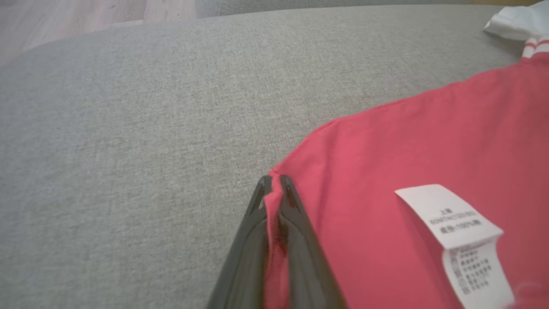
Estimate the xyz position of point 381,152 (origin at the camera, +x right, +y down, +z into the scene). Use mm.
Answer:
(59, -6, 115)

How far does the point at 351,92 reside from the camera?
138mm

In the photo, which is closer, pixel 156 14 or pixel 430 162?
pixel 430 162

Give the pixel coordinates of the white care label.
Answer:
(465, 233)

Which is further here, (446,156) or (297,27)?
(297,27)

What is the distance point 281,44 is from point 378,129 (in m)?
0.106

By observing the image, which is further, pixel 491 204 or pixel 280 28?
pixel 280 28

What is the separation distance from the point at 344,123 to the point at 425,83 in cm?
7.6

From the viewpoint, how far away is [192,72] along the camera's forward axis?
150mm

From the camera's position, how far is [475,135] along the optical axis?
0.390 feet

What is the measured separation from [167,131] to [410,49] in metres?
0.194

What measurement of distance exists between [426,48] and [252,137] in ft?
0.550

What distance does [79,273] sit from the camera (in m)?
0.088

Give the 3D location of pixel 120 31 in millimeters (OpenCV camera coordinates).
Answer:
(-141, -121, 185)

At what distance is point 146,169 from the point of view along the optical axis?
11.1 cm

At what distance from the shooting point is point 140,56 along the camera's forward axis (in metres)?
0.164

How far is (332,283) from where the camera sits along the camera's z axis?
56 mm

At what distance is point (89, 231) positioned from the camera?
96 mm
